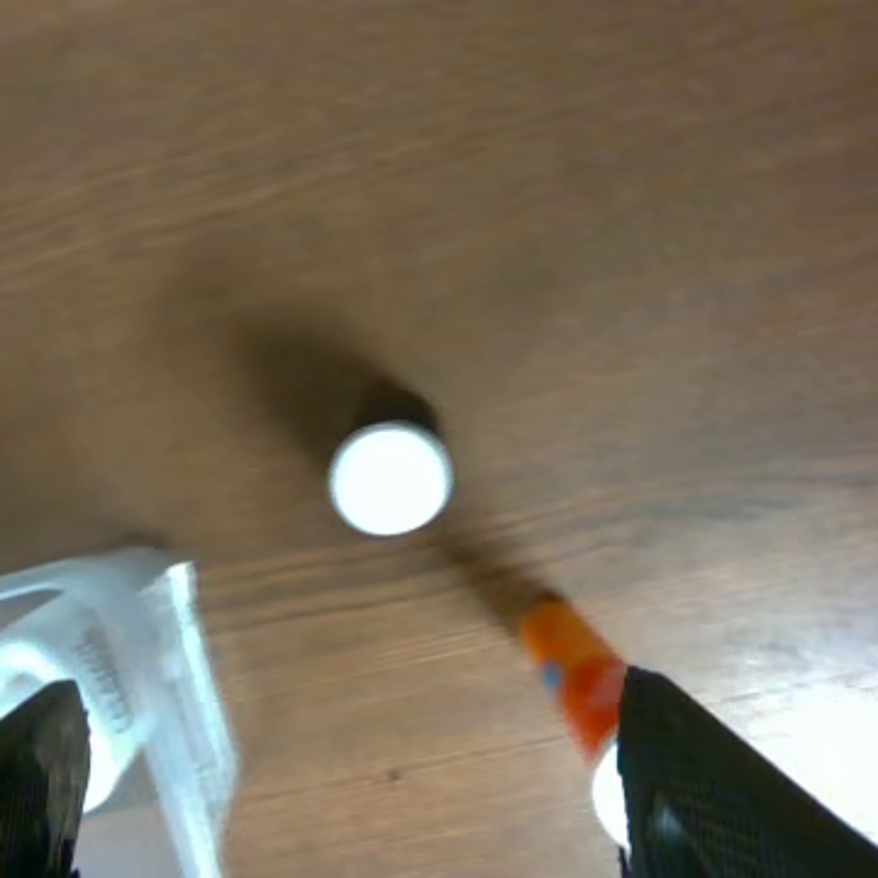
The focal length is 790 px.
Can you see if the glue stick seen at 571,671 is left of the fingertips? No.
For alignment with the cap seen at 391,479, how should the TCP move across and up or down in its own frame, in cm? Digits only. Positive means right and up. (1.8, -3.0)
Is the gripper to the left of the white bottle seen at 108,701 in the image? No.
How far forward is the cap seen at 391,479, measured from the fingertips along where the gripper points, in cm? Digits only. 12.1
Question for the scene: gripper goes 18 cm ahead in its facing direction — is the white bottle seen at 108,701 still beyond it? No.
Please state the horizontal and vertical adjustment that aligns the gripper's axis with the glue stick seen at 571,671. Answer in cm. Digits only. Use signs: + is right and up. (8.0, -10.4)
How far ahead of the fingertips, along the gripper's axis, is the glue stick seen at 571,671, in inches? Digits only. 5.1
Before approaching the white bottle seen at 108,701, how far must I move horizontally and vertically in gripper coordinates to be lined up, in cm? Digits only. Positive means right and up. (-6.7, -10.5)
